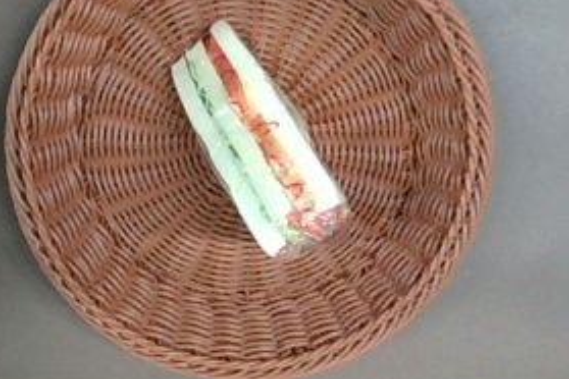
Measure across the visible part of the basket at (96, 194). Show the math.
True size ≈ 29.3 cm
Edge pixels: (5, 140), (492, 140)
Size in pixels = 492 − 5 = 487 px
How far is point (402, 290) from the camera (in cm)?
50.8
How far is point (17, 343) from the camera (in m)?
0.570
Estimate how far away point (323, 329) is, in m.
0.522
